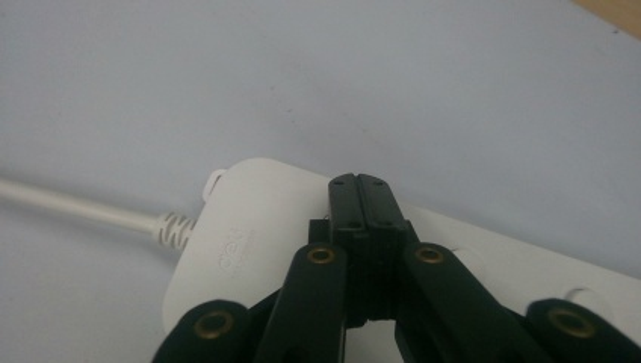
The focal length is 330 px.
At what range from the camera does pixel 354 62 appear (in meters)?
0.17

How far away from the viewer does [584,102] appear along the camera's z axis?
6.71 inches

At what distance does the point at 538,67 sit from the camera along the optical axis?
176 millimetres

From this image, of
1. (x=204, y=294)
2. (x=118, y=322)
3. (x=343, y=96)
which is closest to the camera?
(x=204, y=294)

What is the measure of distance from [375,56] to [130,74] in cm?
12.2

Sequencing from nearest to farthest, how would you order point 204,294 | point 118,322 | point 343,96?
point 204,294
point 118,322
point 343,96

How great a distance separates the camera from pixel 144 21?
16.9 centimetres

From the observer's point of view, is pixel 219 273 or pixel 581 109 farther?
pixel 581 109

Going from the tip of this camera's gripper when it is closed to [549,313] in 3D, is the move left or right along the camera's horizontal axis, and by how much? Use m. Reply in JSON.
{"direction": "right", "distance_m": 0.031}

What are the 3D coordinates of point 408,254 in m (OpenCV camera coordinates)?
(0.019, 0.016, 0.071)

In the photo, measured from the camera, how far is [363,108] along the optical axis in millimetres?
161

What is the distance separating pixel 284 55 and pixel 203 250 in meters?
0.11

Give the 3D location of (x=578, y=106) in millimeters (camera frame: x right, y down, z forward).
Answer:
(134, -39, 169)

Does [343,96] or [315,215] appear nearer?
[315,215]

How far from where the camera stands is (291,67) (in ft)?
0.55

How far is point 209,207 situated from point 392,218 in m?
0.06

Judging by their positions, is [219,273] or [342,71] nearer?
[219,273]

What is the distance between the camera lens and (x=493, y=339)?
0.162 ft

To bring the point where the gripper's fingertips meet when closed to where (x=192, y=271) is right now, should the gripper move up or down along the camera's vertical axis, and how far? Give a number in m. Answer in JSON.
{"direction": "down", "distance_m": 0.021}

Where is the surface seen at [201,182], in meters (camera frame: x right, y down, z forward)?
(-0.052, 0.000, 0.144)

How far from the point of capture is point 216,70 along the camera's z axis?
0.16 metres

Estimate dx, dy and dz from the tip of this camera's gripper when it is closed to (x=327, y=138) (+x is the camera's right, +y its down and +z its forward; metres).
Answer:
(-0.005, -0.027, 0.043)

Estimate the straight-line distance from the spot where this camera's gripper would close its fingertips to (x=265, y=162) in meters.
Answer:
0.03

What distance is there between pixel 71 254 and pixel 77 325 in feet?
0.09

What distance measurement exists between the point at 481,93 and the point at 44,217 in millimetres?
209

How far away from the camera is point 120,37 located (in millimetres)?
165

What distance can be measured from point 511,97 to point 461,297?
14.7 centimetres
